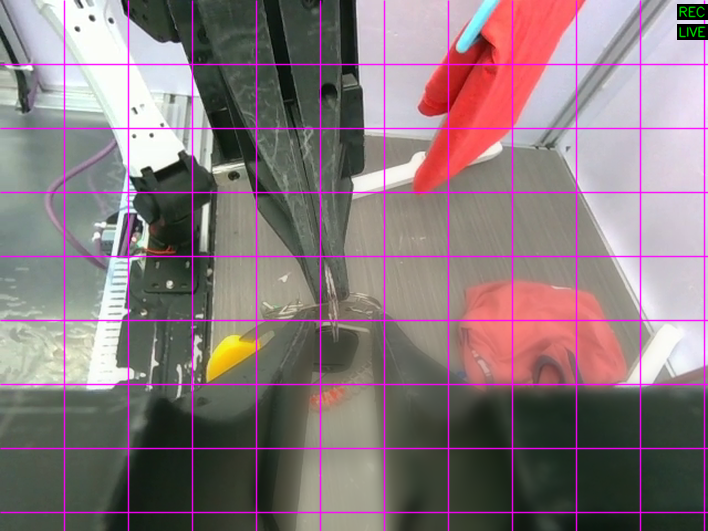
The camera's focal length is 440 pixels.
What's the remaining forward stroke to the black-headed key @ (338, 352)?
About 9 millimeters.
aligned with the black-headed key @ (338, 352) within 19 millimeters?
No.
